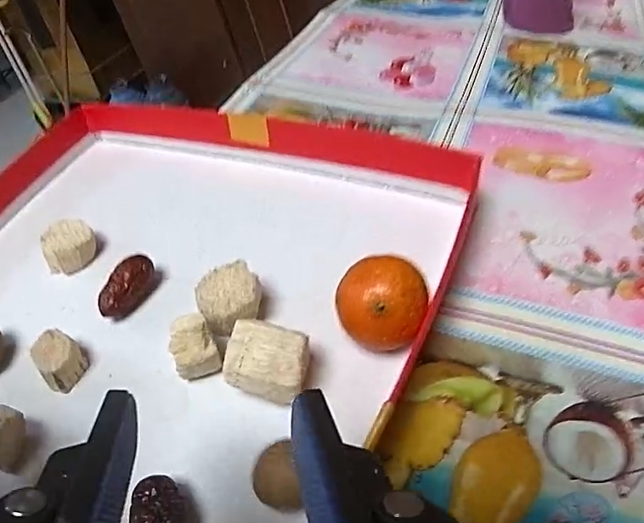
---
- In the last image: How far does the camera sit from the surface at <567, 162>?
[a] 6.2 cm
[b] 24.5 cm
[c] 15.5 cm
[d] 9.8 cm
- b
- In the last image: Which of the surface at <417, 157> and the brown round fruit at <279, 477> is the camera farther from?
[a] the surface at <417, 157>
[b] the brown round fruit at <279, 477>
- a
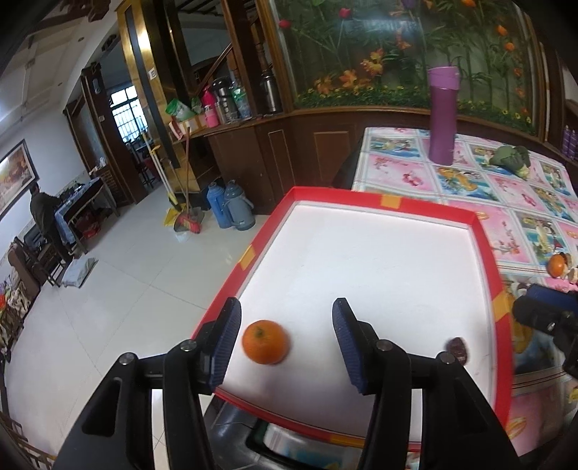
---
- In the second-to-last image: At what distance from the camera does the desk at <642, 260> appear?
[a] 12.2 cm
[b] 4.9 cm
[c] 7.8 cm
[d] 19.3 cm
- d
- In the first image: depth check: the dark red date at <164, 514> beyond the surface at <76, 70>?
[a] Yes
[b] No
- b
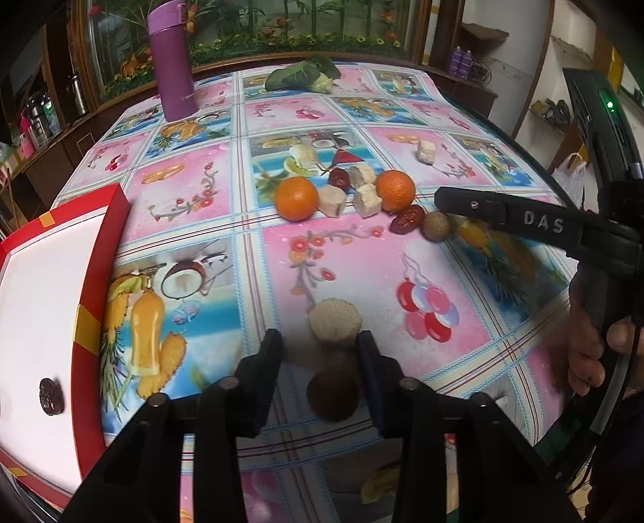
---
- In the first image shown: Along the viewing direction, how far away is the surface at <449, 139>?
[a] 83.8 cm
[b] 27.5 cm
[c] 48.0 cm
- b
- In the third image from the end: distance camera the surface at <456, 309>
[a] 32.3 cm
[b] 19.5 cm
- b
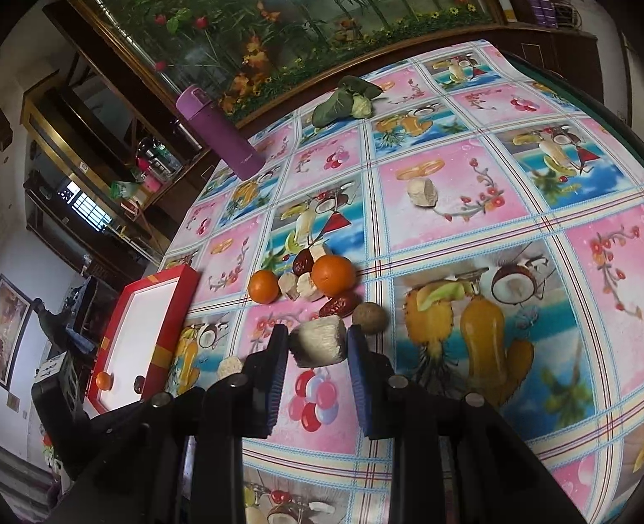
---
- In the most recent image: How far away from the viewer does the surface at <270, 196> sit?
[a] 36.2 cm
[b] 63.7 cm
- a
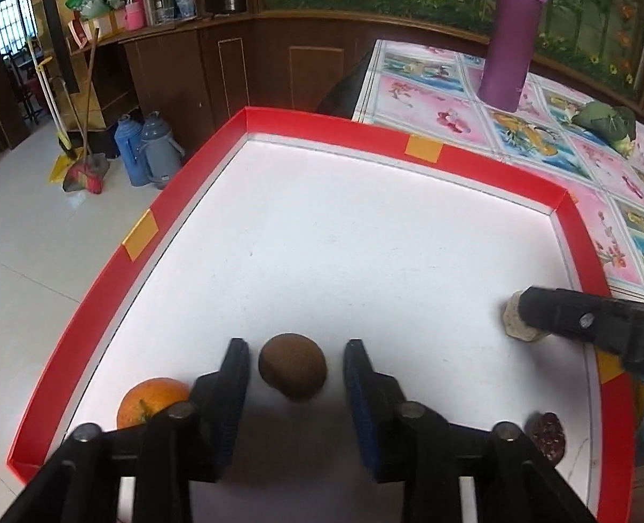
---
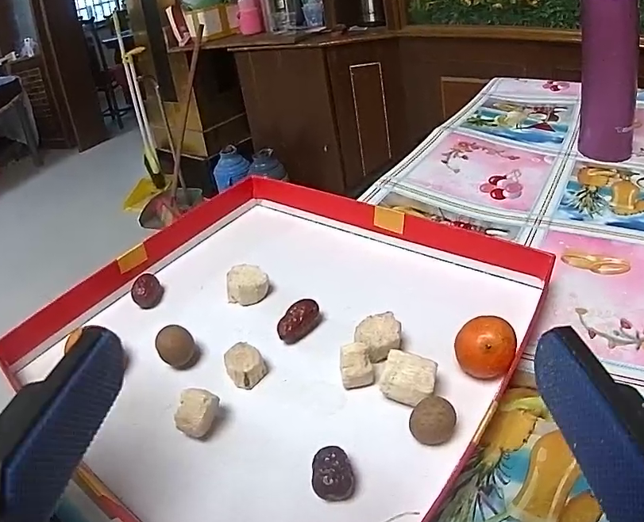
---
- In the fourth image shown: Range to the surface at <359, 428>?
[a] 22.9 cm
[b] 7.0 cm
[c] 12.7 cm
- c
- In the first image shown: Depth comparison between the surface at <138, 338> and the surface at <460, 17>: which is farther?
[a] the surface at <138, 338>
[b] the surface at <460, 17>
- b
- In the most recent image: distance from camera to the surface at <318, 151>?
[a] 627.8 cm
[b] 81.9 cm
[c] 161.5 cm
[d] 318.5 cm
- c
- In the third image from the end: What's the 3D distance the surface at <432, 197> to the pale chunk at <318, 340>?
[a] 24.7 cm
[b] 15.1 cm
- b
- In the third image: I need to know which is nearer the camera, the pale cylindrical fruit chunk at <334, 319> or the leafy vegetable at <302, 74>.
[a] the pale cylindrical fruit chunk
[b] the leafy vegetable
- a
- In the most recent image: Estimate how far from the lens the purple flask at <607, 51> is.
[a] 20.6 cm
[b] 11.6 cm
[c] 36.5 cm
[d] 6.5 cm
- c
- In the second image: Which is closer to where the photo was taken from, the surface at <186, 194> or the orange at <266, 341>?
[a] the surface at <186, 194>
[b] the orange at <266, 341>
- b
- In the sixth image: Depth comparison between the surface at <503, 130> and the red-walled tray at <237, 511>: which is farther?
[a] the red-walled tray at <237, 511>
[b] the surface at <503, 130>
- b
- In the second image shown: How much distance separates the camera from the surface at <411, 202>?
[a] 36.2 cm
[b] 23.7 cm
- b
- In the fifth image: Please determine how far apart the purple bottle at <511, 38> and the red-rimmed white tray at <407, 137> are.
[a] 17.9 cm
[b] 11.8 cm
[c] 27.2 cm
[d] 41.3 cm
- c
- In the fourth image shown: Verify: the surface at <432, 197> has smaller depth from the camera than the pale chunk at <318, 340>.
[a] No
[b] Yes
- a
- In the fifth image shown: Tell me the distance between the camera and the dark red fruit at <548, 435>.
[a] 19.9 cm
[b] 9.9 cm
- b
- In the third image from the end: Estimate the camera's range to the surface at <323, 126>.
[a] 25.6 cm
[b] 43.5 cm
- b
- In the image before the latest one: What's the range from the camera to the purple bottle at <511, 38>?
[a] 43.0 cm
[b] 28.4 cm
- b
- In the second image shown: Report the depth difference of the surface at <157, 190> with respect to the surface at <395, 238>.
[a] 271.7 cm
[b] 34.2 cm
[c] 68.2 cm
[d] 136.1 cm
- a
